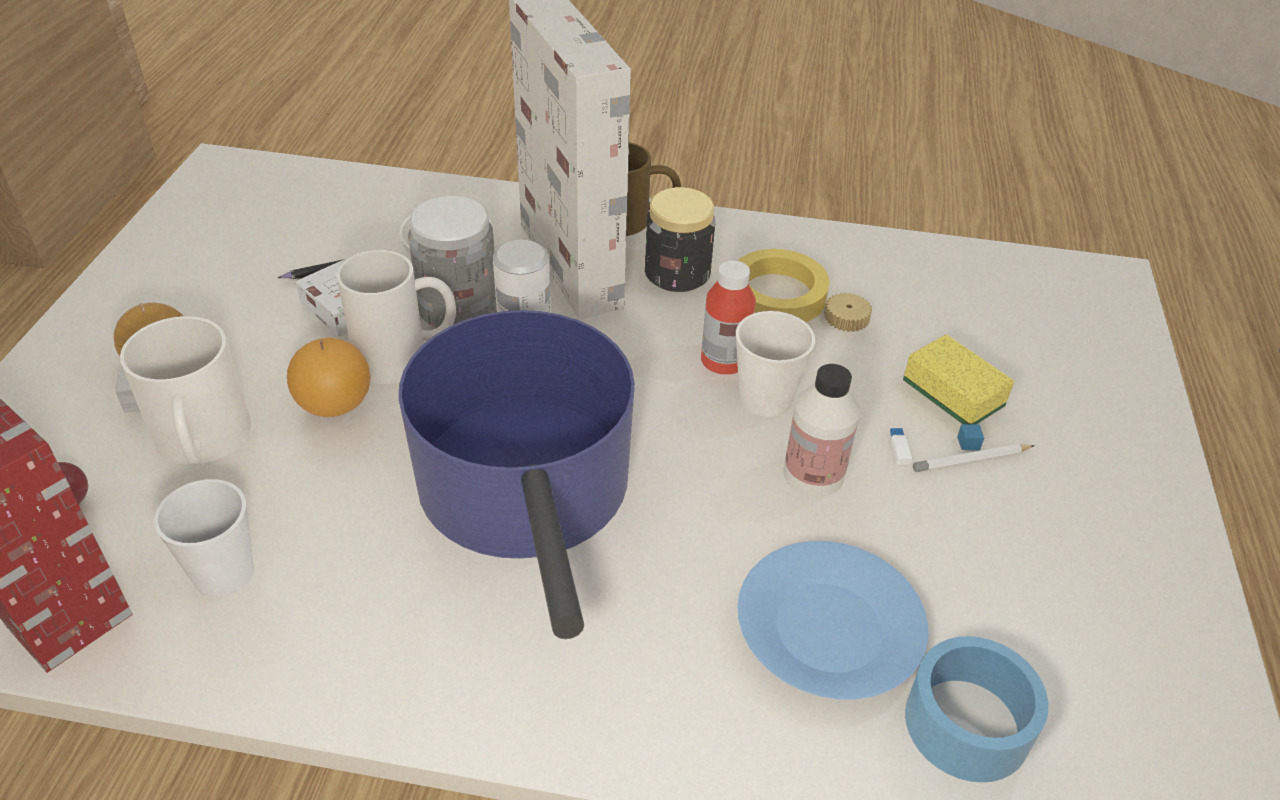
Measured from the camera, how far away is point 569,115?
3.337 feet

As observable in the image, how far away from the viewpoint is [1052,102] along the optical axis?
9.888ft

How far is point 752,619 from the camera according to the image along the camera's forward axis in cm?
87.3

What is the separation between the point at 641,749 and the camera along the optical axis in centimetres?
80.5

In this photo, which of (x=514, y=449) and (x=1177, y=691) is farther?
(x=514, y=449)

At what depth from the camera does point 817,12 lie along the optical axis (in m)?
3.395

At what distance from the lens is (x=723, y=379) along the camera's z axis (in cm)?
110.4

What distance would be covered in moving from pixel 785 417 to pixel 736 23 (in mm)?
2544

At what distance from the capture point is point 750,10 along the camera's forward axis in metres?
3.390

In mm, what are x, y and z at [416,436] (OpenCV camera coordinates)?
(-180, 29, 873)

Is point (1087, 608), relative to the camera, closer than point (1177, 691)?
No

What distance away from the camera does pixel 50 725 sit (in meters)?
1.559

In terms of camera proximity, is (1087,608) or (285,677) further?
(1087,608)

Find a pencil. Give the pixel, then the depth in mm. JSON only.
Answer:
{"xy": [969, 457], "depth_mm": 1023}

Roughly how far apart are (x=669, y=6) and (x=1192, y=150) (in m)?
1.577

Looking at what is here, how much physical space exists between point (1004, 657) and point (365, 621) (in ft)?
1.649

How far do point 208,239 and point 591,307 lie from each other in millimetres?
464

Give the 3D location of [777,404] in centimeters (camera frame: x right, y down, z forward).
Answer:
(13.4, 0.4, 105.2)
